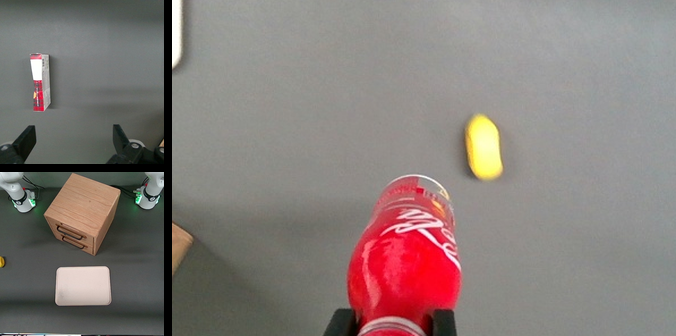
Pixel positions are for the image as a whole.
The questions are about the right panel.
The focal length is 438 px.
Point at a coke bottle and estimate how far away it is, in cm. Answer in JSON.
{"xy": [403, 264], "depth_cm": 16.0}
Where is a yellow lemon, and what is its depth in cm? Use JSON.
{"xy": [483, 147], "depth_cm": 59.6}
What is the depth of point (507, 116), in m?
0.630
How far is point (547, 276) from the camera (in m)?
0.681
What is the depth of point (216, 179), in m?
0.647
